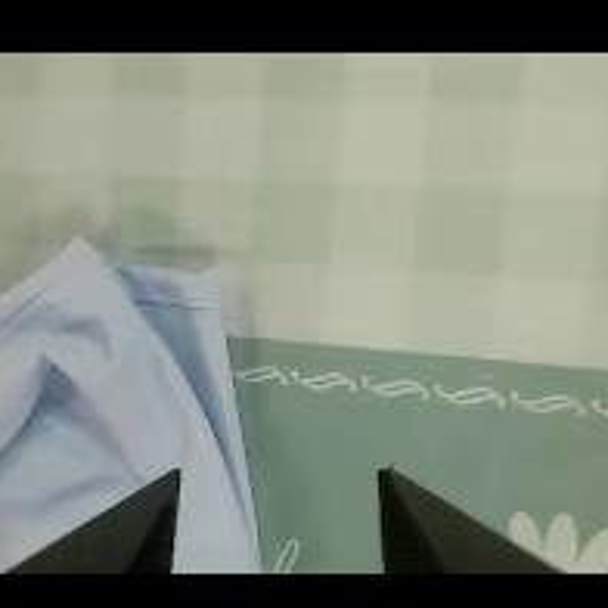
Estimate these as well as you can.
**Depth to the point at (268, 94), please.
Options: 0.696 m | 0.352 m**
0.352 m

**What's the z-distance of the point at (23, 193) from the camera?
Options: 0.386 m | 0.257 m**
0.386 m

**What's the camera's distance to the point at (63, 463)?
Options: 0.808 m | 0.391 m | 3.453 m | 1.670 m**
0.391 m

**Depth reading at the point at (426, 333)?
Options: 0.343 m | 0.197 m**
0.343 m

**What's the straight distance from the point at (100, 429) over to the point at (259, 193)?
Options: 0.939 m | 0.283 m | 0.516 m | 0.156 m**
0.156 m

